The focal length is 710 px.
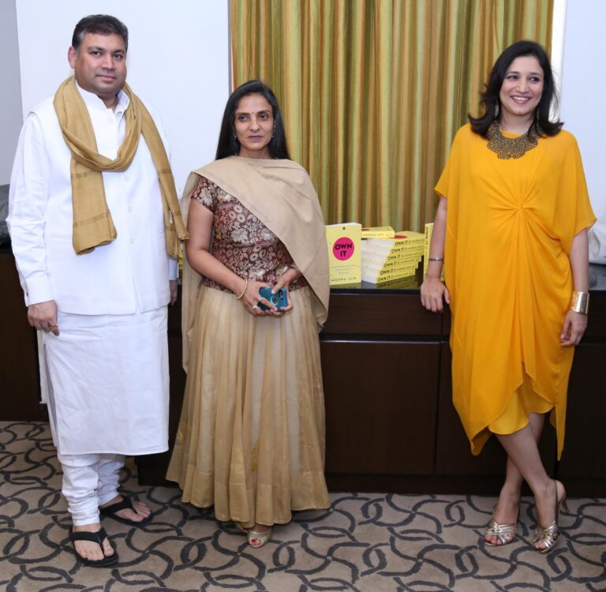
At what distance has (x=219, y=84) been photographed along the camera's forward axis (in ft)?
10.0

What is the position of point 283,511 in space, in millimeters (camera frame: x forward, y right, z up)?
(2389, -65, -727)

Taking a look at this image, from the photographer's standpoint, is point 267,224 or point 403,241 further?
point 403,241

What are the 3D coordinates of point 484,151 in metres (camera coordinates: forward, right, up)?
(2.22, 0.57, 0.45)

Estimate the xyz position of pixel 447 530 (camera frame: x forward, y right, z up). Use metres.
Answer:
(2.48, 0.51, -0.82)

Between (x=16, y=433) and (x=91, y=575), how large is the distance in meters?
1.29

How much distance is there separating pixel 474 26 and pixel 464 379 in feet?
4.96

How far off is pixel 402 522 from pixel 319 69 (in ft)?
6.07

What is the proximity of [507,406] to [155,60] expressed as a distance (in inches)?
79.7

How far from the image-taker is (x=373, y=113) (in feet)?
9.96

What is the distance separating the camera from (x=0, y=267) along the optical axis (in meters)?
3.24

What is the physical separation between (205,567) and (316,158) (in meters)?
1.72

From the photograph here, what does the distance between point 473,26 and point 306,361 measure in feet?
5.27

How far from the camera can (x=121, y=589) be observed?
2.15 m

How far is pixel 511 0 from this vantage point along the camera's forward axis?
9.49 ft

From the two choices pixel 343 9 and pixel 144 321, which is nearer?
pixel 144 321

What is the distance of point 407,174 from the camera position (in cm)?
311

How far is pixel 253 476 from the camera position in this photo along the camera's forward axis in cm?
237

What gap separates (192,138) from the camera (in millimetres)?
3115

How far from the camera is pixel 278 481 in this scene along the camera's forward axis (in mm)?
2371

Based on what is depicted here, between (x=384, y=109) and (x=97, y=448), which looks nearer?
(x=97, y=448)
